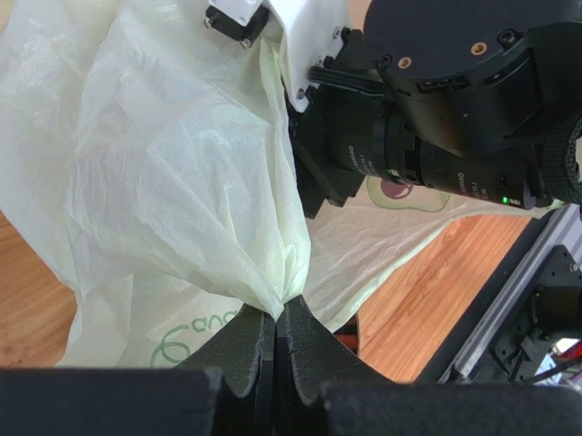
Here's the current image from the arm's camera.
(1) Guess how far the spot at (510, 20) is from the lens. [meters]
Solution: 0.148 m.
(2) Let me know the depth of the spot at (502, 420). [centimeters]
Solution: 3.2 cm.
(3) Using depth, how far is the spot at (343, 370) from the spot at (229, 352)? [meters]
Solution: 0.023 m.
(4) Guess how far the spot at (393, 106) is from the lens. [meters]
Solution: 0.219 m.
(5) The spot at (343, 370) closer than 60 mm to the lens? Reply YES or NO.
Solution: NO.
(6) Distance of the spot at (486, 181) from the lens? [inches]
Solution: 7.7 in.
